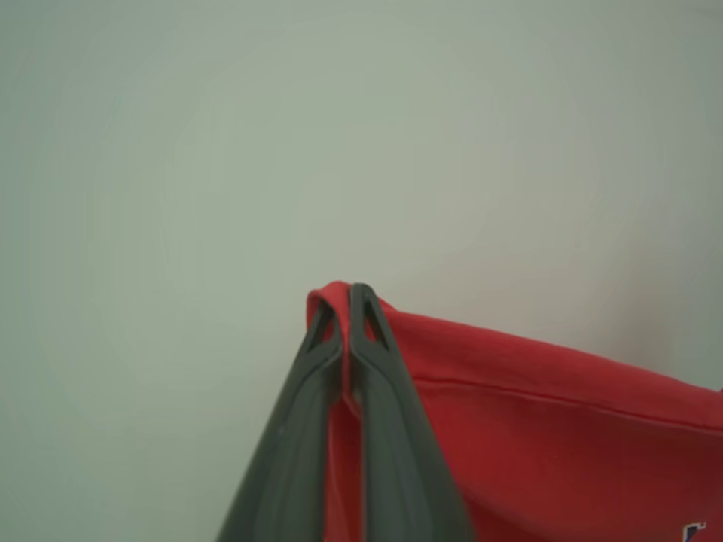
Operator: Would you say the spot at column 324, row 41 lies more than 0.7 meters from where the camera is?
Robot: no
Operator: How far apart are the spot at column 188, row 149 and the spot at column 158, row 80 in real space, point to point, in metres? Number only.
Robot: 0.065
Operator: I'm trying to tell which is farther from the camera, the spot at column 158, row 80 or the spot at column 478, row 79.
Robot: spot at column 478, row 79
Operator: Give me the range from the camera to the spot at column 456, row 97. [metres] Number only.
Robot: 0.382
